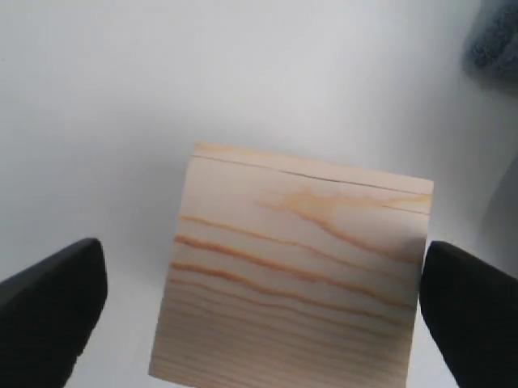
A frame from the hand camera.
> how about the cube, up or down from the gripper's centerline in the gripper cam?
up
